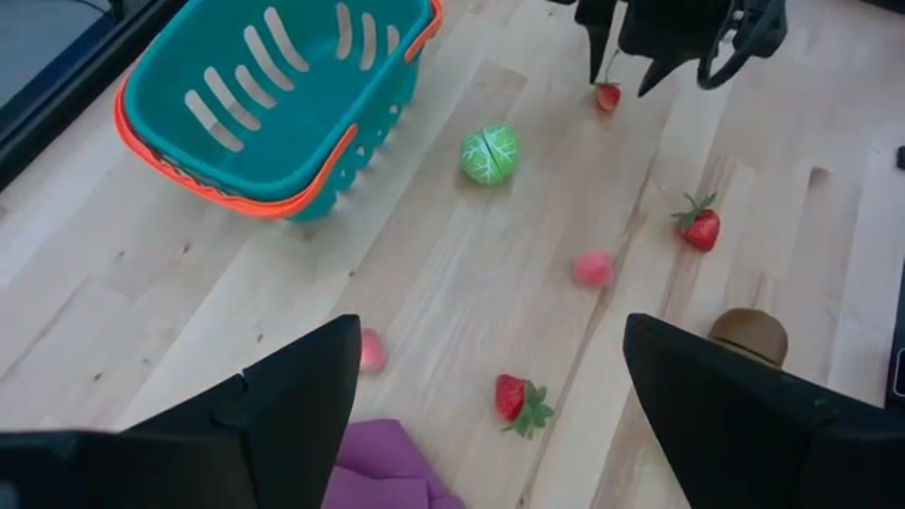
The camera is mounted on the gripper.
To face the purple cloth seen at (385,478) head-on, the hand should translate six centimetres left and nineteen centimetres down.
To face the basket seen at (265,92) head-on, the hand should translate nineteen centimetres left and six centimetres up.
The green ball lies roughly twenty-eight centimetres from the fingertips.
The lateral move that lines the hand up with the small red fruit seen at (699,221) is nineteen centimetres right.
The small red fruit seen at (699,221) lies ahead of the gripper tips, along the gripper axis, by twenty-seven centimetres.
